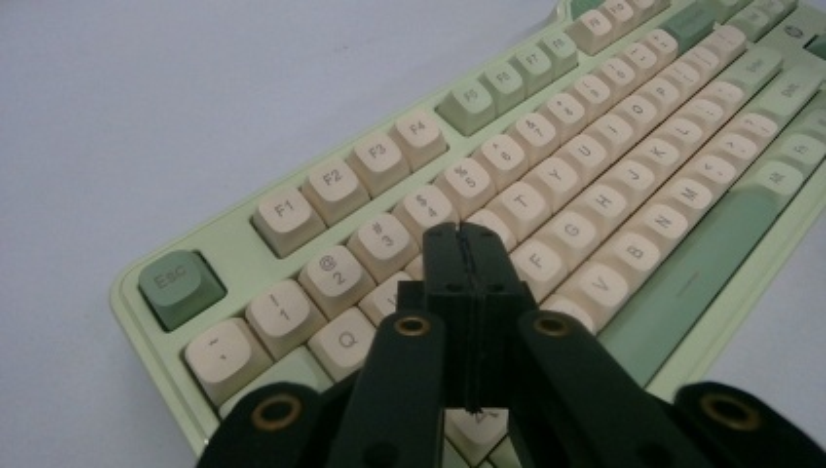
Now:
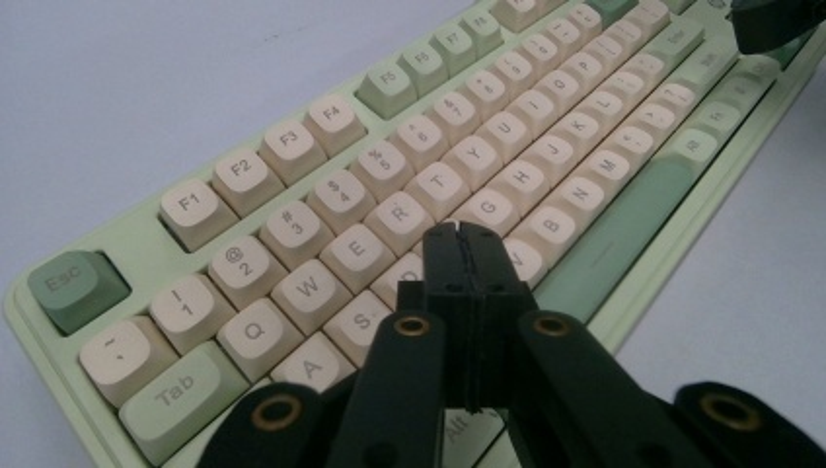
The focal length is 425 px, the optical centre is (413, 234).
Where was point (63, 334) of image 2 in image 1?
[165, 330]
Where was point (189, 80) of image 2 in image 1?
[264, 86]
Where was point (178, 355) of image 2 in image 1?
[272, 359]
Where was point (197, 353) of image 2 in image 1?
[293, 359]
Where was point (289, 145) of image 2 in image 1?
[378, 157]
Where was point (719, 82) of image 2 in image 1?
[800, 114]
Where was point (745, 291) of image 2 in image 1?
out of view
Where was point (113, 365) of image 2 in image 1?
[217, 364]
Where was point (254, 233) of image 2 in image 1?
[342, 242]
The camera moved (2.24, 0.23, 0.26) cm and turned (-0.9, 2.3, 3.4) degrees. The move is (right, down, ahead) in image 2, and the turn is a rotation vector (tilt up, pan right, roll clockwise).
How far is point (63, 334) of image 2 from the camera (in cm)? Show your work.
In image 1: (165, 330)
Lens distortion: small
Without the rotation = (165, 330) rotated by (0.9, -2.3, -3.4) degrees = (149, 341)
Parallax in x = 149 - 63 = 86 px
Pixels from centre = 149 - 413 = -264 px
Depth = (focal length × move right - pixels from centre × move ahead) / parallax = (425 × 2.24 - (-264) × 0.26) / 86 = (952 - (-68.64)) / 86 = 1020.64 / 86 = 11.9 cm
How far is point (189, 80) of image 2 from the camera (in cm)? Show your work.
In image 1: (264, 86)
Lens distortion: small
Without the rotation = (264, 86) rotated by (0.9, -2.3, -3.4) degrees = (235, 86)
Parallax in x = 235 - 189 = 46 px
Pixels from centre = 235 - 413 = -178 px
Depth = (focal length × move right - pixels from centre × move ahead) / parallax = (425 × 2.24 - (-178) × 0.26) / 46 = (952 - (-46.28)) / 46 = 998.28 / 46 = 21.7 cm
